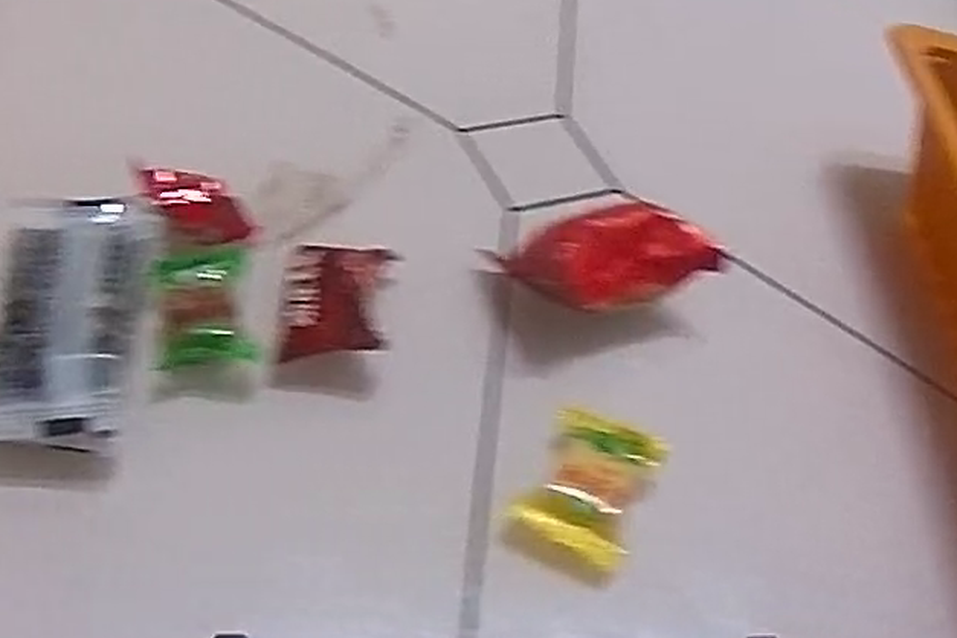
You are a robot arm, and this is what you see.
- Which side of the frame should the arm head for if it wants to avoid the small red candy at pixel (x=626, y=252): right or left?
- left
- If a pointer landed on the dark red candy at pixel (x=330, y=287) when it was meant for the small red candy at pixel (x=626, y=252), which direction would correct it, left or right?
- right
- Would pulling the dark red candy at pixel (x=330, y=287) to the left bring it closer to the centre of the photo?
- no
